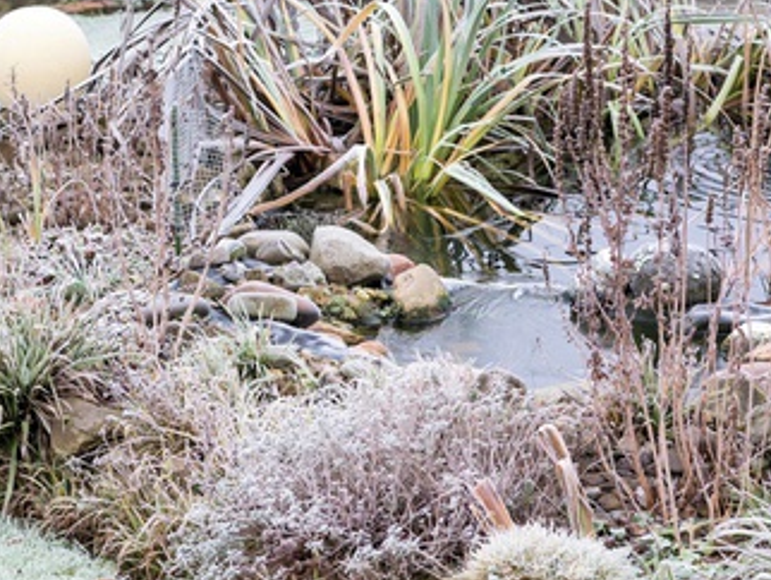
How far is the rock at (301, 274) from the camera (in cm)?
507.8
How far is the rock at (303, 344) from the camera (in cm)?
447.3
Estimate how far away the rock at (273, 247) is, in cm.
524.6
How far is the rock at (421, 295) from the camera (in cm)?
500.8
